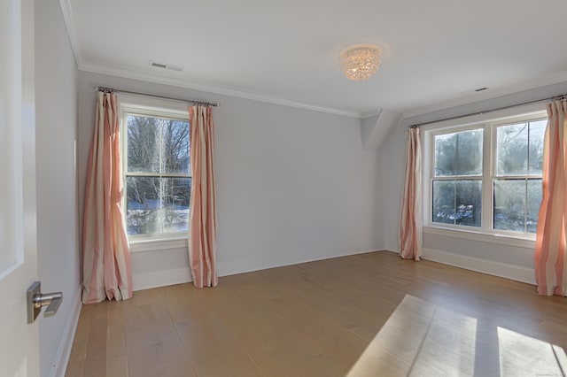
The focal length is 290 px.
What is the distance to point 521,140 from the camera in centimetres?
405

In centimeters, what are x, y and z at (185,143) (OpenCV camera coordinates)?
(-133, -61, 391)

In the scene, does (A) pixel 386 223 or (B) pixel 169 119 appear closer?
(B) pixel 169 119

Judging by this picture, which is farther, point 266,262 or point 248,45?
point 266,262

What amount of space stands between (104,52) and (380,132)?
451 centimetres

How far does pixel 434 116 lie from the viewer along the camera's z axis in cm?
494

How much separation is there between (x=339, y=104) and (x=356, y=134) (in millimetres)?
865

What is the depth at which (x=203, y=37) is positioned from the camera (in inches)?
106

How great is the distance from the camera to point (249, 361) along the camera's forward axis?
2.15 metres

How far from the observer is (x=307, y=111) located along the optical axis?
491cm

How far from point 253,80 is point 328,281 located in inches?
113

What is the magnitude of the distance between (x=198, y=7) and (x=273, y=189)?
9.03 ft

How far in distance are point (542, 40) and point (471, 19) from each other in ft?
3.04

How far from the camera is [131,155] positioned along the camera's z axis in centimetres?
362

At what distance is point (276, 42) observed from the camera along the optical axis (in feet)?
9.00

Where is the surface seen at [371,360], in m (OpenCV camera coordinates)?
(0.66, 1.29, 2.15)

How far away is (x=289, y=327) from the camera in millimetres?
2645

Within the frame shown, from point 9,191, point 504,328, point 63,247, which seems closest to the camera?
point 9,191

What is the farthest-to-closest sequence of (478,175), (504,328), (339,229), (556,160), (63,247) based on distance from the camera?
(339,229) → (478,175) → (556,160) → (504,328) → (63,247)

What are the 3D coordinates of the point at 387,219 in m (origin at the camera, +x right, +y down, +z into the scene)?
(2.10, 0.62, 5.81)

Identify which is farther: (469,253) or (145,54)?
(469,253)

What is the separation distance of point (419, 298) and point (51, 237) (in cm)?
354

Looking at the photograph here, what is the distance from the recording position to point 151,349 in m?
2.30
